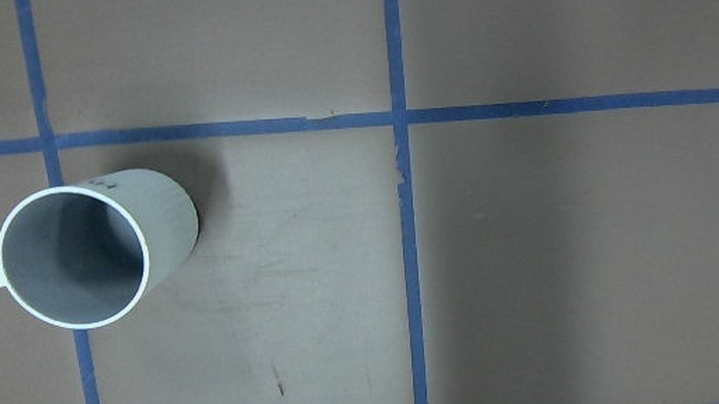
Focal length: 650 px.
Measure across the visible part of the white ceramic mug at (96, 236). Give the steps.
Real size ≈ 11.2 cm
Endpoints: (22, 305), (162, 175)
Apparent size = √((162 - 22)² + (305 - 175)²) = 191 px
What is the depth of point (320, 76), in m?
0.436
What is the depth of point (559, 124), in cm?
44.8
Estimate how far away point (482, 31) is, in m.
0.434
